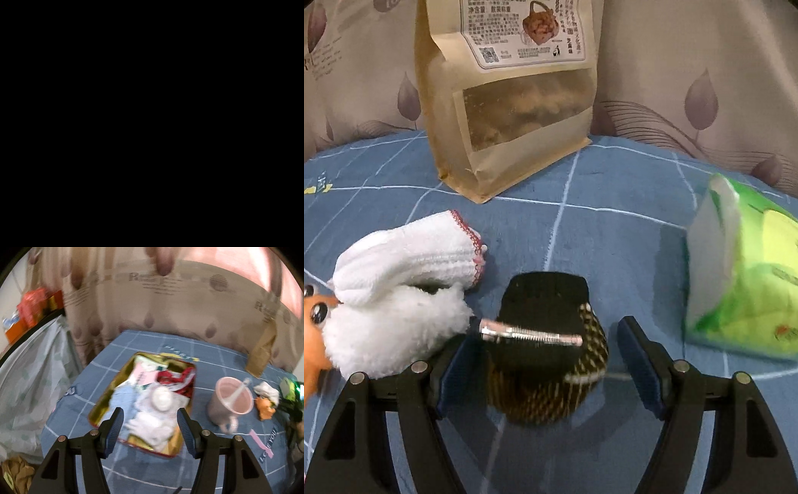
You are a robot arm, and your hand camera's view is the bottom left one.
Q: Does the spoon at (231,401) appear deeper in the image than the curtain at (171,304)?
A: no
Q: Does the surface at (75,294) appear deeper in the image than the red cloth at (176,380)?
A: yes
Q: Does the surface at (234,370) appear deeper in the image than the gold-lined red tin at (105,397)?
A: yes
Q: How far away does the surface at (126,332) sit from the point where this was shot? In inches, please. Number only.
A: 20.5
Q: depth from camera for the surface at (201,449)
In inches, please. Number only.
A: 2.4
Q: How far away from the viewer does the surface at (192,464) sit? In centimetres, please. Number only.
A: 16.5
